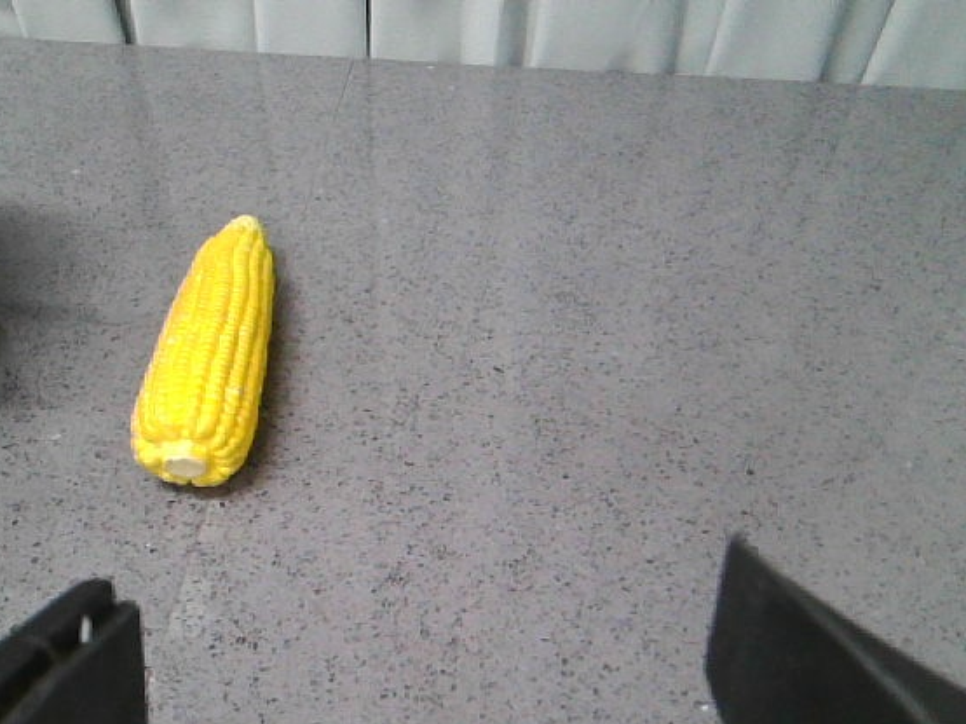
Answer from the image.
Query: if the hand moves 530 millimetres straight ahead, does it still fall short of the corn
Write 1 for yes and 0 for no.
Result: 0
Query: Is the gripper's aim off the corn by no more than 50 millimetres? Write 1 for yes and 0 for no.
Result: 0
